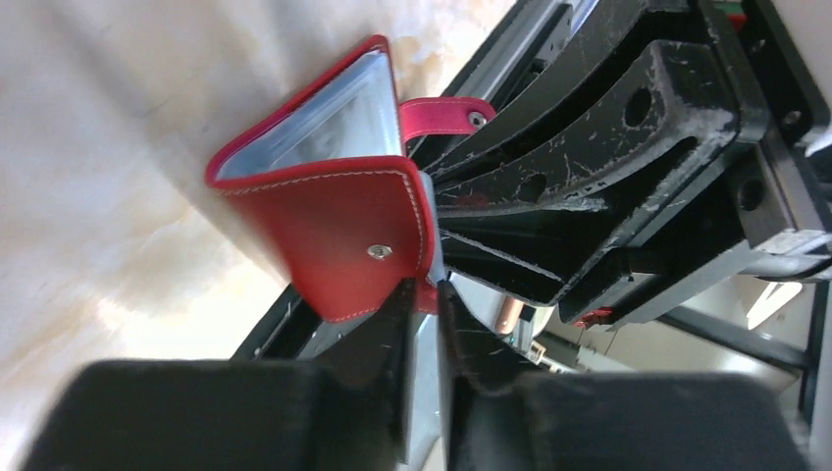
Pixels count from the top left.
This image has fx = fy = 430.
Prompt: Estimate the straight-line distance from the gripper tips to the red wallet at (x=337, y=211). (Unit: cm) Round it.
Response: 4 cm

